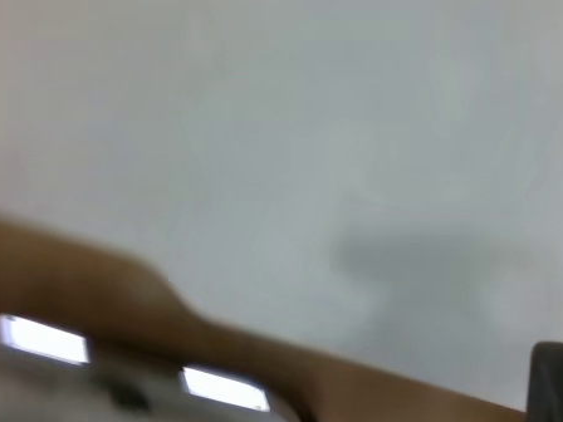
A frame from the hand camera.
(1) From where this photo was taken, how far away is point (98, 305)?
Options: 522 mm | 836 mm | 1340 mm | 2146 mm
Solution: 522 mm
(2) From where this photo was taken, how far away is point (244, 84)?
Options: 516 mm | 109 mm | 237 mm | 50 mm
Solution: 516 mm
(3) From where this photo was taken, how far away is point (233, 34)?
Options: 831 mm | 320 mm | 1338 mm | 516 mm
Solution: 516 mm
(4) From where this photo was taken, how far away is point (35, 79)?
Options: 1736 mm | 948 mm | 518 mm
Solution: 518 mm
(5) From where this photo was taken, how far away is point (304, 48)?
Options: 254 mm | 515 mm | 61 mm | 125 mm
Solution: 515 mm
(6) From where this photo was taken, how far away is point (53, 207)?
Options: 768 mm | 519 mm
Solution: 519 mm
